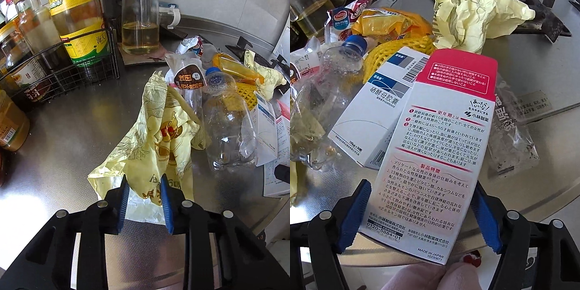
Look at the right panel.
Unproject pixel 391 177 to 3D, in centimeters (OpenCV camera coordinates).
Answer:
(-2.5, 1.9, 9.3)

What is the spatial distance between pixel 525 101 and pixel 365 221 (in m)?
0.18

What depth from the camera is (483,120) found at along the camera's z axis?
9.9 cm

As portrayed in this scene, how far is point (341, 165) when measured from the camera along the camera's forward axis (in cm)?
15.5

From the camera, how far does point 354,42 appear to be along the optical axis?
0.501 ft

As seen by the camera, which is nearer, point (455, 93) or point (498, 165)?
point (455, 93)

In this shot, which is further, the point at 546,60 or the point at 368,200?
the point at 546,60

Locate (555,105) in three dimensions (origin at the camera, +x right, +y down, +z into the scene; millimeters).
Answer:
(137, -43, 152)

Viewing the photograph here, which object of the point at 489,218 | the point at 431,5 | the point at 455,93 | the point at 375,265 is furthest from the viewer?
the point at 431,5

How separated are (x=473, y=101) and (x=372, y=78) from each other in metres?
0.09

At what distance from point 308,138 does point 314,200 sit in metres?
0.08

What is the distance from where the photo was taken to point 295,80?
12.6 centimetres

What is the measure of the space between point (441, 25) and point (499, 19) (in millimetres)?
69

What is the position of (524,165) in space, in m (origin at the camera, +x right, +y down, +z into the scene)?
(0.088, 0.020, 0.148)

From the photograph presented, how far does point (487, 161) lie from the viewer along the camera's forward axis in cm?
15.1

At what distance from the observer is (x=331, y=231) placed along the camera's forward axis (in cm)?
6.1

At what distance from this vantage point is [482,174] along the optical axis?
0.15m

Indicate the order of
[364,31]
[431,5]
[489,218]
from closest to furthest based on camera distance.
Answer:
[489,218], [364,31], [431,5]

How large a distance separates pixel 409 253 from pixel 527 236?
6.4 cm

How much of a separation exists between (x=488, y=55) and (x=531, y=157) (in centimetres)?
12.2

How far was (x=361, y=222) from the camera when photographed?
0.08 meters

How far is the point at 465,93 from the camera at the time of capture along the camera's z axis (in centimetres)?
10.4

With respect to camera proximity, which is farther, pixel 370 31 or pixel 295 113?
pixel 370 31
